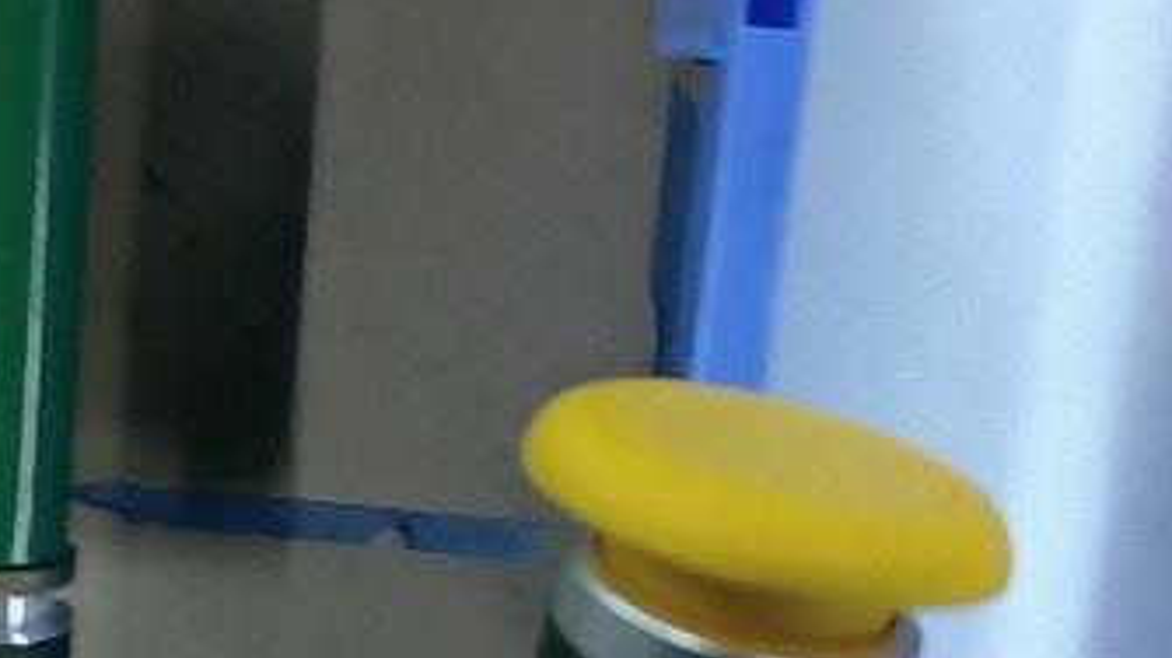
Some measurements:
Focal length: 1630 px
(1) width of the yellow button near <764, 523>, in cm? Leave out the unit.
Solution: 4.4
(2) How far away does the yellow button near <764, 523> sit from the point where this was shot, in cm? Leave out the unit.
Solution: 14.0
